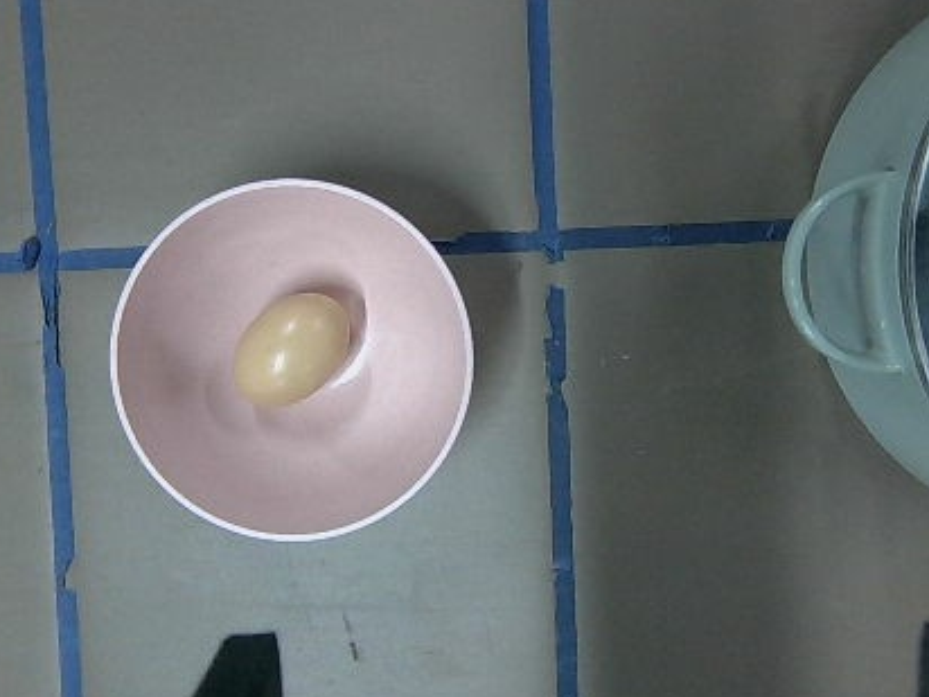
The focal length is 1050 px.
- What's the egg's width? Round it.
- 6 centimetres
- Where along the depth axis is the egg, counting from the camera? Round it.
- 46 centimetres
